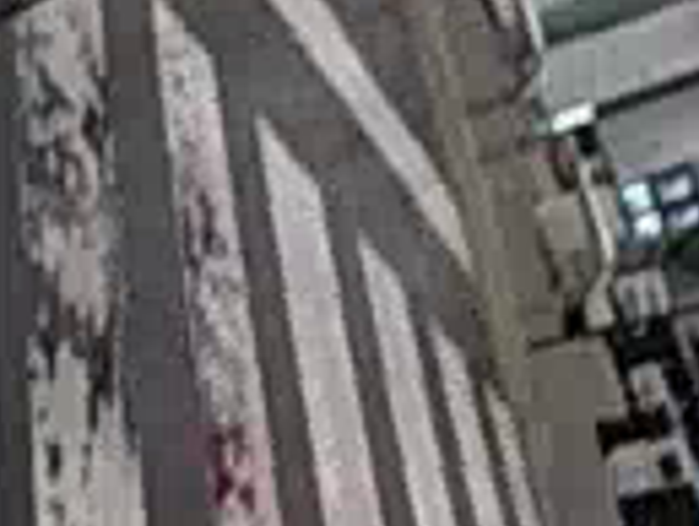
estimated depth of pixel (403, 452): 425 cm
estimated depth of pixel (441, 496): 450 cm
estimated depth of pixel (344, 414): 375 cm
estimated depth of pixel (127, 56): 301 cm
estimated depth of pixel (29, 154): 235 cm
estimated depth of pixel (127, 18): 310 cm
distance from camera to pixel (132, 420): 243 cm
